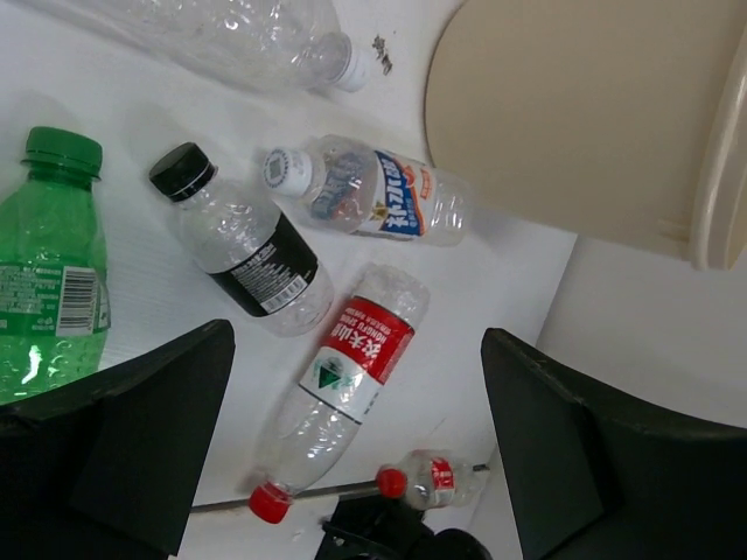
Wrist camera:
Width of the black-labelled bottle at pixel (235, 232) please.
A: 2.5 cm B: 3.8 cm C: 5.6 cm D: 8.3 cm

C

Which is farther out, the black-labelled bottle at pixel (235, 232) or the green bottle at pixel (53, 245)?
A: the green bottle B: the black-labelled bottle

B

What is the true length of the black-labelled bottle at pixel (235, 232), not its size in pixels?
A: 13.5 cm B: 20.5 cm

A

